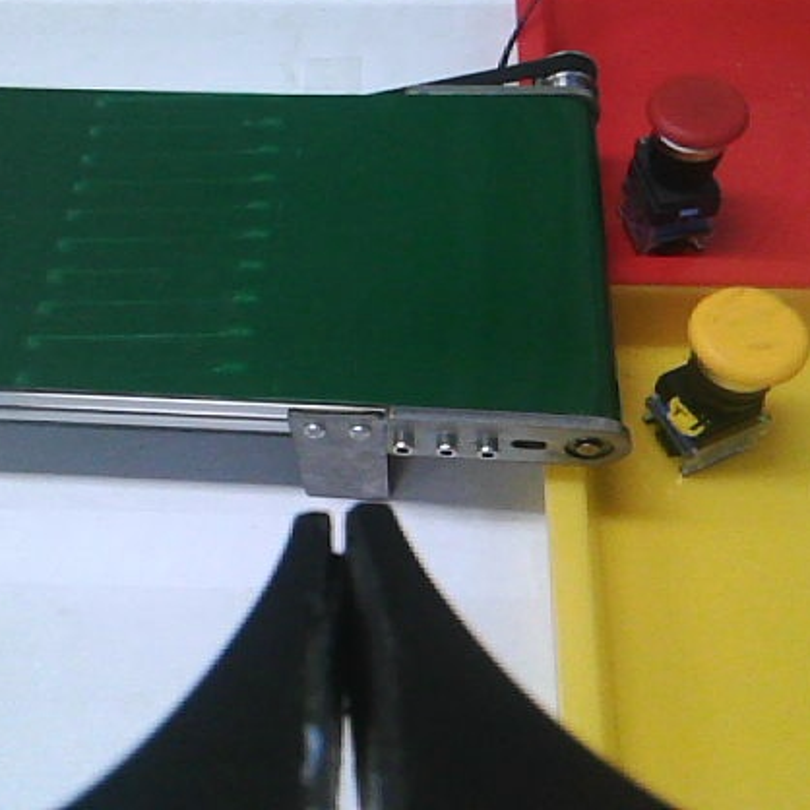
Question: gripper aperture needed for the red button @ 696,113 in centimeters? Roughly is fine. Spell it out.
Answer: Four centimetres

